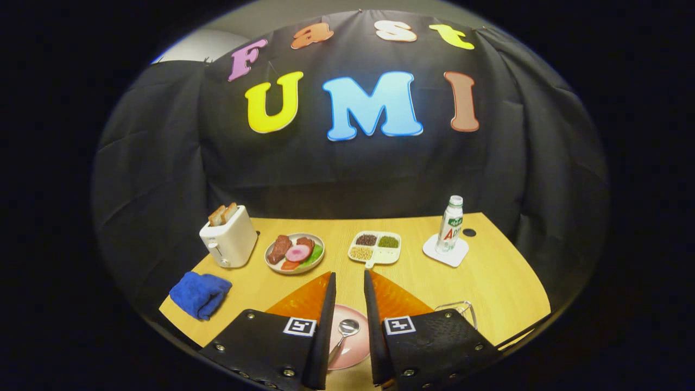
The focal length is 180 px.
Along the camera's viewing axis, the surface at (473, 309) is 256mm out.
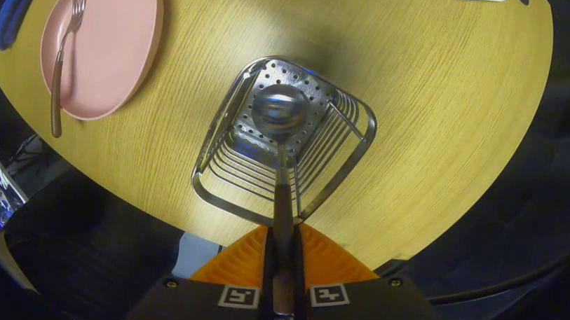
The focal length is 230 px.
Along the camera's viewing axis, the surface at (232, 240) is 290mm out.
